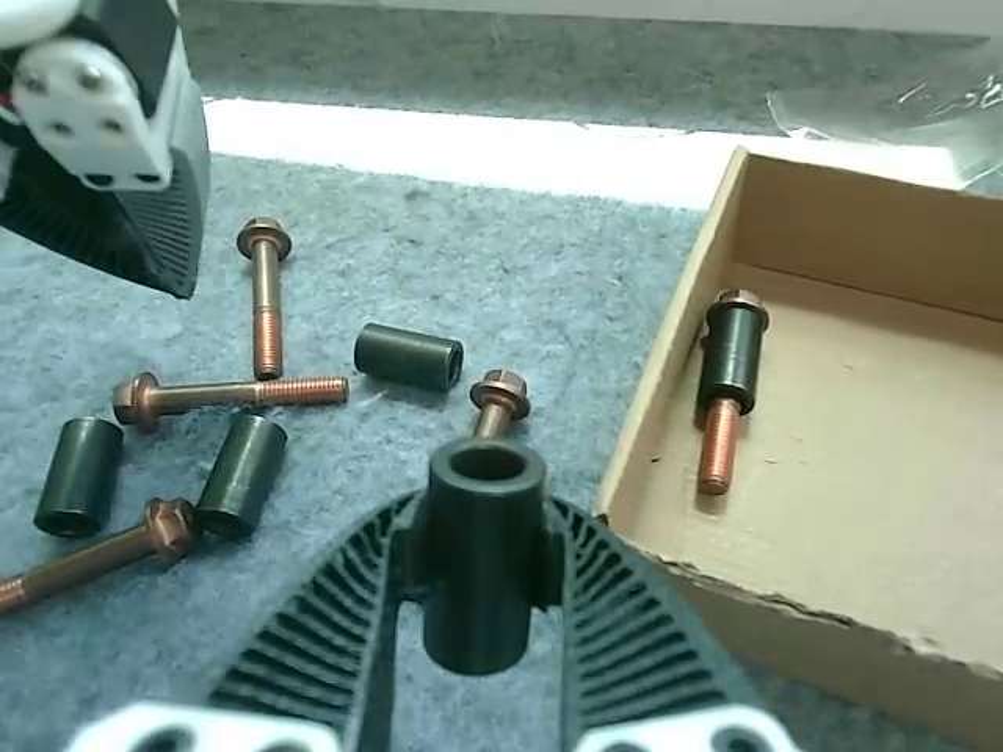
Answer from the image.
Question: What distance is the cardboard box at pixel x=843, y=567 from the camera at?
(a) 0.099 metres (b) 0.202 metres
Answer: (b) 0.202 metres

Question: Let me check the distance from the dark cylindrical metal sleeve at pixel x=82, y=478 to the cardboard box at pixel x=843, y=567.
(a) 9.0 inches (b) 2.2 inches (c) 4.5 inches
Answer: (a) 9.0 inches

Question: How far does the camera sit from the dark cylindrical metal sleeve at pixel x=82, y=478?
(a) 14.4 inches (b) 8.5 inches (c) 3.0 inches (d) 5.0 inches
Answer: (b) 8.5 inches

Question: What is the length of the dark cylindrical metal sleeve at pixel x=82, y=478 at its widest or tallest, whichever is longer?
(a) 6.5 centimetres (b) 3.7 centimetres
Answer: (b) 3.7 centimetres

